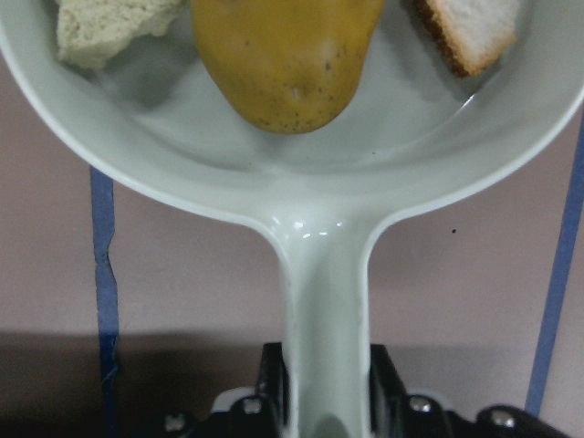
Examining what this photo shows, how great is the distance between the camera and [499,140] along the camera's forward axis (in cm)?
15.5

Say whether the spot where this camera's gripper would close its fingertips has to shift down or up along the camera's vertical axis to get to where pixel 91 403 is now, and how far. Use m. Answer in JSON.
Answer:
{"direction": "down", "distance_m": 0.041}

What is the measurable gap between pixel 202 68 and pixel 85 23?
4.6 cm

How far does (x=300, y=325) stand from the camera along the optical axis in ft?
0.468

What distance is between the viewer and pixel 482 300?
9.04 inches

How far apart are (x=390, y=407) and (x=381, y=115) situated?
0.118 m

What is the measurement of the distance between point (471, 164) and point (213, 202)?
0.093m

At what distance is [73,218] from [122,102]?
6.8 cm

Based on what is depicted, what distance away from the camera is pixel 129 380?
0.735ft

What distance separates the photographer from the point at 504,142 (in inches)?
6.02

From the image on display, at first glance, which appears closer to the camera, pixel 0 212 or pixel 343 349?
pixel 343 349

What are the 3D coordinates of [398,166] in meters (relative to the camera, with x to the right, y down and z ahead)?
(0.043, -0.021, 0.174)

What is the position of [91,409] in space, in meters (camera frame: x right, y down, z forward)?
(-0.108, 0.102, 0.226)

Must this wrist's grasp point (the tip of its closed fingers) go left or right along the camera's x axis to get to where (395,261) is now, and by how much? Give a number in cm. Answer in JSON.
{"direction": "right", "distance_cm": 4.1}

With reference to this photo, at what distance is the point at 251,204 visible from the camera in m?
0.151

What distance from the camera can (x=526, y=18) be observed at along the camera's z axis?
167mm

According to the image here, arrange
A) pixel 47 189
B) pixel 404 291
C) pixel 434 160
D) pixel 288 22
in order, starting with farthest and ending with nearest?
pixel 404 291
pixel 47 189
pixel 434 160
pixel 288 22

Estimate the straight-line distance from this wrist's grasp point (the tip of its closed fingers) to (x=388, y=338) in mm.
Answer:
81

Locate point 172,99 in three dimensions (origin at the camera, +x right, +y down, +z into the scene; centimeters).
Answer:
(-5.0, -5.0, 17.6)

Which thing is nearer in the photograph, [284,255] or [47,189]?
[284,255]

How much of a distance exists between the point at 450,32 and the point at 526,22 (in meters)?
0.031

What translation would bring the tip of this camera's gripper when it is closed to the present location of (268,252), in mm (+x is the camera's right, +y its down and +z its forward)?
(-25, -41, 55)

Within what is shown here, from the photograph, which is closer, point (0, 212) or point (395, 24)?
point (395, 24)

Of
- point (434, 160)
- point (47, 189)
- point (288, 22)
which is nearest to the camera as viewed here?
point (288, 22)

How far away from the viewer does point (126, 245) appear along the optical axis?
0.684 feet

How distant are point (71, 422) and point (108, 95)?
0.174 metres

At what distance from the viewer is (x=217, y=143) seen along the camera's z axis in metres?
0.180
